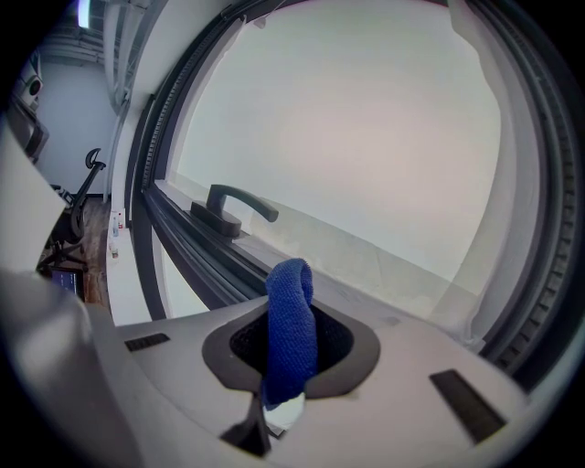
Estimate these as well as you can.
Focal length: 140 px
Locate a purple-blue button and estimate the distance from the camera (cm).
not in the image
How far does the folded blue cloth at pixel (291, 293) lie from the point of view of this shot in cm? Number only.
7.4
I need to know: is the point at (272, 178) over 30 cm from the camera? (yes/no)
no
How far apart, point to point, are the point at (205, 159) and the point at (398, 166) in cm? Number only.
33.8
